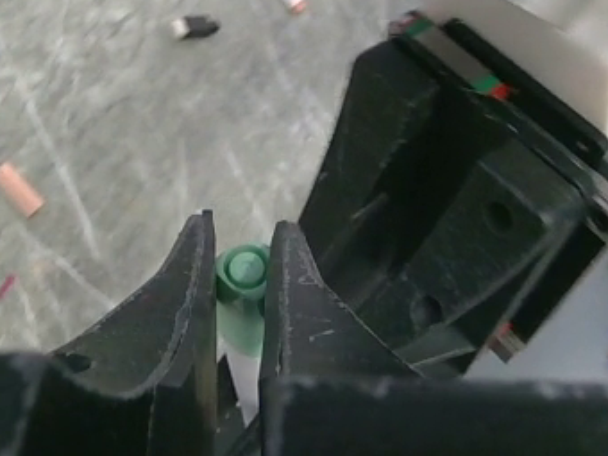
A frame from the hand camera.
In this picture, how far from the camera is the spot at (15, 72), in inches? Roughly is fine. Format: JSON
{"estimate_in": 16}
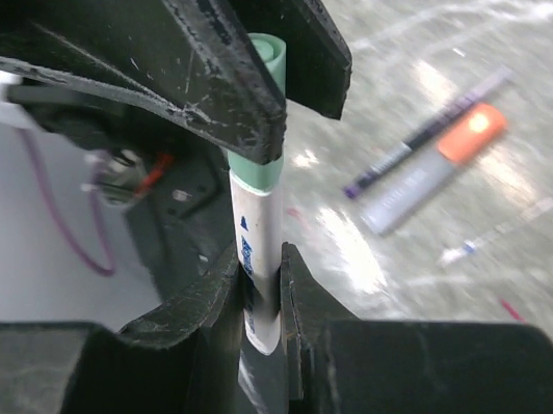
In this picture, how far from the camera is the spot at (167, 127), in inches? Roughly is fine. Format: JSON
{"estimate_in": 15}
